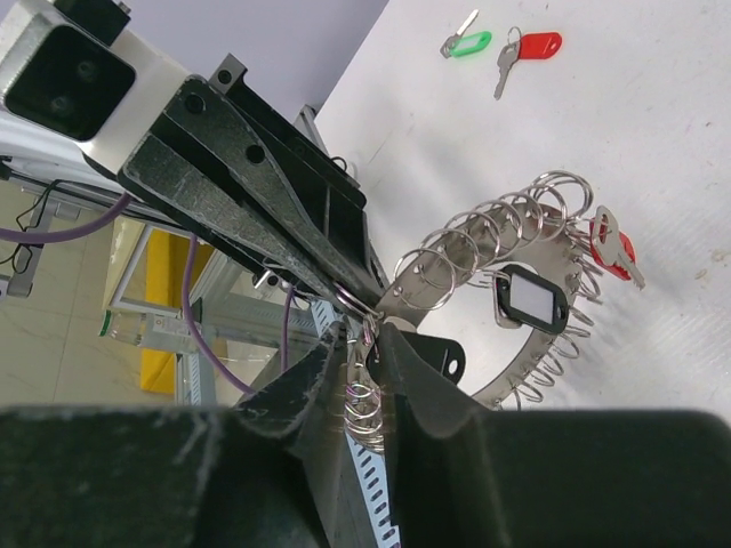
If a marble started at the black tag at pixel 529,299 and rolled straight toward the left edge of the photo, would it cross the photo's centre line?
Yes.
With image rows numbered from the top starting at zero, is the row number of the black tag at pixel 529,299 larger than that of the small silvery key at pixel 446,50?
Yes.
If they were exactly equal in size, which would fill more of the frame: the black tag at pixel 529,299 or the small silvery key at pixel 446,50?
The black tag.
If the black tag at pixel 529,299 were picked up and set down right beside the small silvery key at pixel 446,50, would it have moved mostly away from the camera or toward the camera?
Away from the camera.
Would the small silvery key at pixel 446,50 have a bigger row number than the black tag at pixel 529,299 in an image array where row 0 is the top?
No.
